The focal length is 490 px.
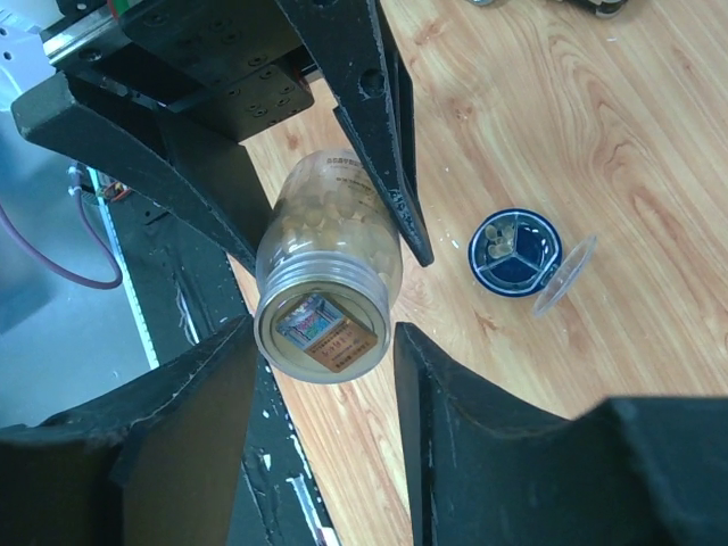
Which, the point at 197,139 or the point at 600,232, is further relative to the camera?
the point at 600,232

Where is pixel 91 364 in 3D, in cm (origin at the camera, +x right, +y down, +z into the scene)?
(-30.9, 10.4, 53.8)

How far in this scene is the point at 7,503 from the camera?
0.152 feet

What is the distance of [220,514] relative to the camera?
0.112 meters

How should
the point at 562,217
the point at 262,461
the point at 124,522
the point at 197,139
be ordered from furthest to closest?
the point at 262,461
the point at 562,217
the point at 197,139
the point at 124,522

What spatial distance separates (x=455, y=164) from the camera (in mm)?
450

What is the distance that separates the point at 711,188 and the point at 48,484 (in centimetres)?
46.5

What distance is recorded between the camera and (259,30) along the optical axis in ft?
0.456

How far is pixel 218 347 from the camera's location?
116 millimetres

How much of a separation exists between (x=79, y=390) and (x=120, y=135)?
1.668 feet

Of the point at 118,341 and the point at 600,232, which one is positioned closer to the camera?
the point at 600,232

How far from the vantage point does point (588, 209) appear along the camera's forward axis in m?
0.414

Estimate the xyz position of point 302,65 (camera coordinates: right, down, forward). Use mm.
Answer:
(-23, -76, 176)

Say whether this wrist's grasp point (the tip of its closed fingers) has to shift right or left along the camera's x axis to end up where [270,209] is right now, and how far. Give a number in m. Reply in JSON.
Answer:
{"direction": "left", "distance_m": 0.028}

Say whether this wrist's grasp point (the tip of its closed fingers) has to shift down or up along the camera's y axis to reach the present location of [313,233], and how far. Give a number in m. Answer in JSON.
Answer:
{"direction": "up", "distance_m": 0.029}

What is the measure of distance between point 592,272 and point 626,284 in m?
0.027

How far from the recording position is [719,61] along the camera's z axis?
1.309ft

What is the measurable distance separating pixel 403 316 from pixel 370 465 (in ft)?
0.449

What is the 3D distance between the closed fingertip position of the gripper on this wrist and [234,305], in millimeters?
369

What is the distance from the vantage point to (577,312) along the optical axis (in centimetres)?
40.7

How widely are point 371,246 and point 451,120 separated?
339mm

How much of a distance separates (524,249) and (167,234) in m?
0.370

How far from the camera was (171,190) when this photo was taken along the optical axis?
0.157 m

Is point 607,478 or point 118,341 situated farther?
point 118,341

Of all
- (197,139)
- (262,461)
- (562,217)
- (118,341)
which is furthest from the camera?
(118,341)

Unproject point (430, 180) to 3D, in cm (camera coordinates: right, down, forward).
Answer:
(6.1, -8.6, 45.5)

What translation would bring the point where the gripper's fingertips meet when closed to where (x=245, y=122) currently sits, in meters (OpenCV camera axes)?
(-0.036, -0.078, 0.045)
